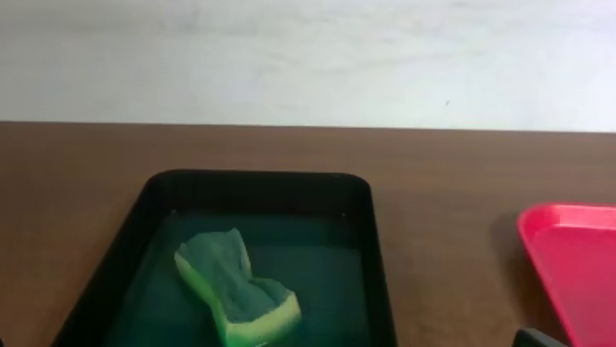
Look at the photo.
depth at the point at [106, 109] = 25.0 in
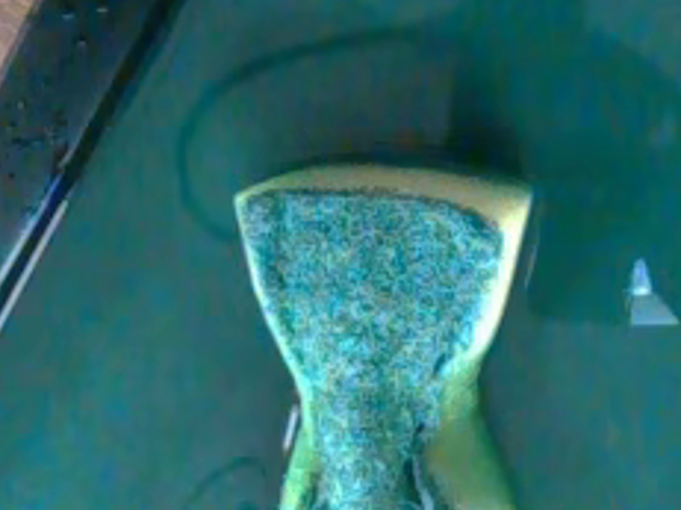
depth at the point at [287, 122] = 7.7 in
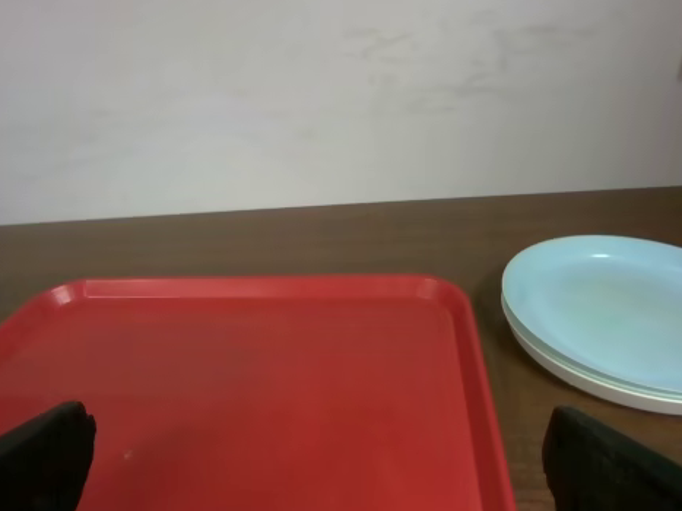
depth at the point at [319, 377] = 13.6 in
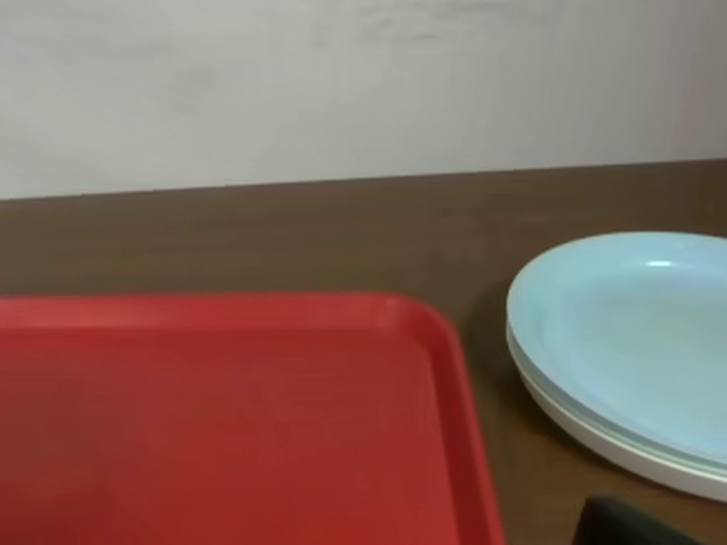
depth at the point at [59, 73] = 21.9 in
